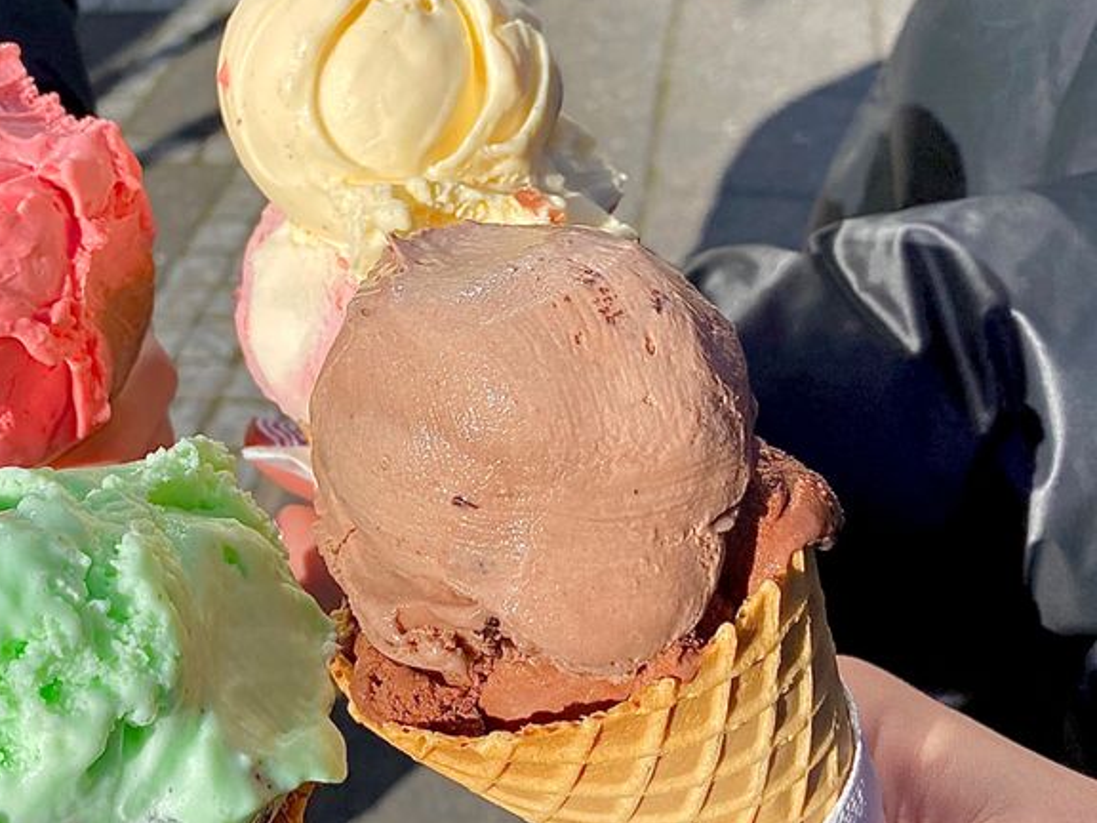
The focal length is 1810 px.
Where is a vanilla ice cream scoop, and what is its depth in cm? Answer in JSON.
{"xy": [400, 101], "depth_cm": 30.2}
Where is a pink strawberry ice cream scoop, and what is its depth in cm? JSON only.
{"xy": [288, 309], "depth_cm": 32.7}
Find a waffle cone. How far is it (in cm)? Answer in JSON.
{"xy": [680, 753], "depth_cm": 26.3}
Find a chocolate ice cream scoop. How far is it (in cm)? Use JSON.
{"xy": [530, 450], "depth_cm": 24.5}
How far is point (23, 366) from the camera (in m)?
0.297
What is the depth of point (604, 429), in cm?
24.5
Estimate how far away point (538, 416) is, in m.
0.244
